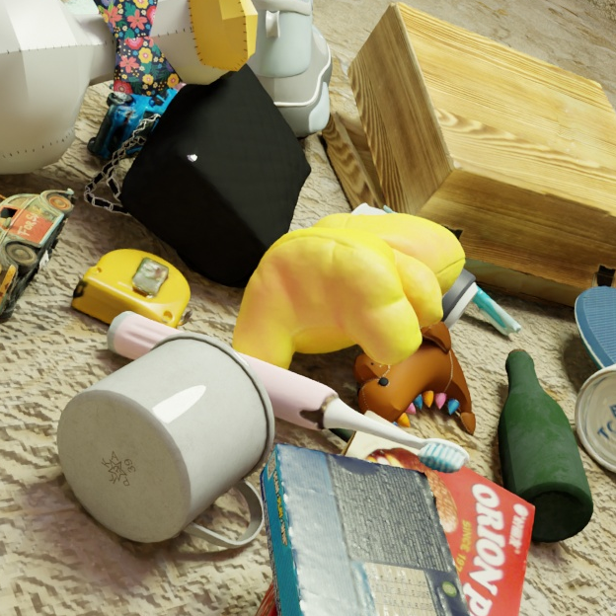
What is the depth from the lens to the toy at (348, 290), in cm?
59.4
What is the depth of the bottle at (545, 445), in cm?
64.8
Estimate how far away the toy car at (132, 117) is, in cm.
72.4
